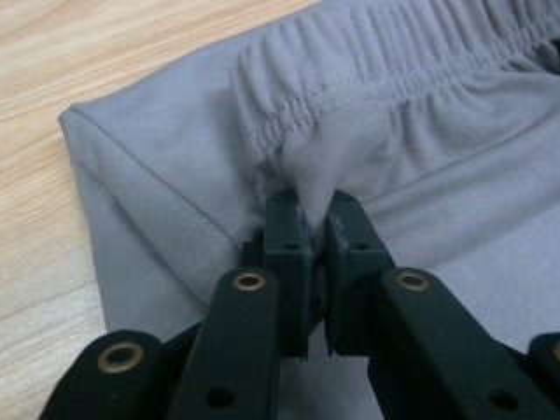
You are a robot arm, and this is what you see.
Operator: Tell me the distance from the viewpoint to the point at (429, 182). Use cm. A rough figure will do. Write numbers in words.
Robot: eleven centimetres
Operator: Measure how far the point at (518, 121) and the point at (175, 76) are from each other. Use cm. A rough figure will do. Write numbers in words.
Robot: eleven centimetres
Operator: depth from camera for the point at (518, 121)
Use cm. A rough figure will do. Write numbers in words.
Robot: twelve centimetres
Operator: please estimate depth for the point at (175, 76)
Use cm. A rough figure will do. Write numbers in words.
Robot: thirteen centimetres
